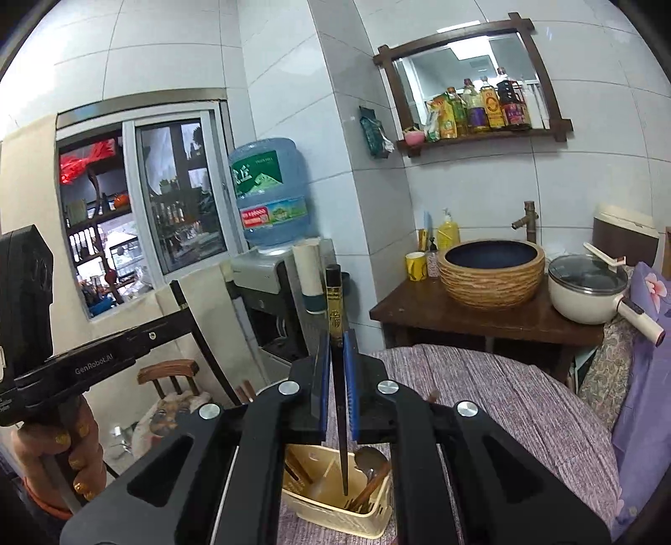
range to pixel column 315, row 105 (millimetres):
796
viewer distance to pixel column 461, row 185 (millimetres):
941
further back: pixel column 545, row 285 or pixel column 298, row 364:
pixel column 545, row 285
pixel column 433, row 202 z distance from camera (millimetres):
1057
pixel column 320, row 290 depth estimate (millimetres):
822
